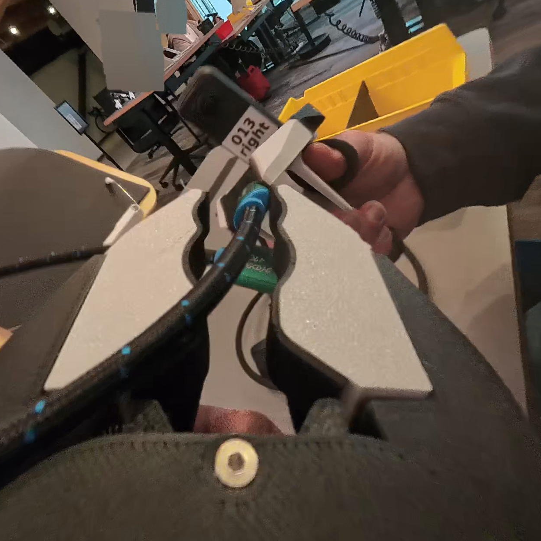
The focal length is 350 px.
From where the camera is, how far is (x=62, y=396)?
0.062 m

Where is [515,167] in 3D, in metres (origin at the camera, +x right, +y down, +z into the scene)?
(0.187, -0.083, 0.281)

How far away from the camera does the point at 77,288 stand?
8.0 centimetres

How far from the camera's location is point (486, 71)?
1.786ft

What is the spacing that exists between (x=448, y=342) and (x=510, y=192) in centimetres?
28.1

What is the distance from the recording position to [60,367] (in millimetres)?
66

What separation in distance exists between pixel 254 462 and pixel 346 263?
0.172 feet

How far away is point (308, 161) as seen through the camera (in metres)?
0.191

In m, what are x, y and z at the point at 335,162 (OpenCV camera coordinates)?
(0.036, -0.063, 0.196)

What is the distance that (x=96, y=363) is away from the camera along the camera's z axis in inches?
2.63

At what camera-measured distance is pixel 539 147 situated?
0.272 meters

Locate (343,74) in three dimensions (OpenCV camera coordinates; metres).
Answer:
(0.127, -0.356, 0.599)

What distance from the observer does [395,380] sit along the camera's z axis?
0.228ft

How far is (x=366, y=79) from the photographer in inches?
23.27

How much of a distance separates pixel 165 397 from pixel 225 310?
18.23 inches
